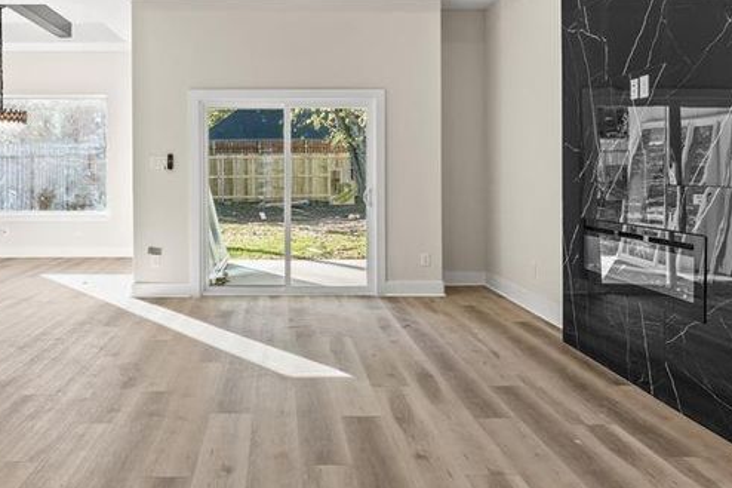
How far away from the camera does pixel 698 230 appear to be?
11.1 feet

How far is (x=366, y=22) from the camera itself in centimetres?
613

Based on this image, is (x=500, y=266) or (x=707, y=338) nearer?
(x=707, y=338)

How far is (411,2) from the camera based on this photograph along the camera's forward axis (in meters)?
6.17

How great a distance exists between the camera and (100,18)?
6.65 metres

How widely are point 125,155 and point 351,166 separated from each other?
4116 mm

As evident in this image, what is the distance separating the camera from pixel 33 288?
256 inches

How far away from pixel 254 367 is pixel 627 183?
2518mm

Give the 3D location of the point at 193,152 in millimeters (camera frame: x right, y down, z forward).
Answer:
(-1690, -898, 6037)

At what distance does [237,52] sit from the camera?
6000 millimetres

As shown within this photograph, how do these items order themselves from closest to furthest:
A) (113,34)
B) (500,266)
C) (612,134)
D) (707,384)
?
1. (707,384)
2. (612,134)
3. (500,266)
4. (113,34)

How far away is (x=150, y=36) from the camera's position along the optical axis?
585 cm

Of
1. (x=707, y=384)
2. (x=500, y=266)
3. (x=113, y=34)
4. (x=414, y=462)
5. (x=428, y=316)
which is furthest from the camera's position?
(x=113, y=34)

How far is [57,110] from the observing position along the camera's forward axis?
8.62 metres

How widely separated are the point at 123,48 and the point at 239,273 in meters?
4.35

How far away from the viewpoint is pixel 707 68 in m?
3.23

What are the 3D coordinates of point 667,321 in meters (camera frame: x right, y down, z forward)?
(1.57, 0.39, 3.67)

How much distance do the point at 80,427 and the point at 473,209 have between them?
482 cm

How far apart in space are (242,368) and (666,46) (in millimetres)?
3023

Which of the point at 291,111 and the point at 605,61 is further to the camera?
the point at 291,111

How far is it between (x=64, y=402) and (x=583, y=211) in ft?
11.5

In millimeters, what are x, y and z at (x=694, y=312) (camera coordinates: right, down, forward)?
(1604, 318, 3460)
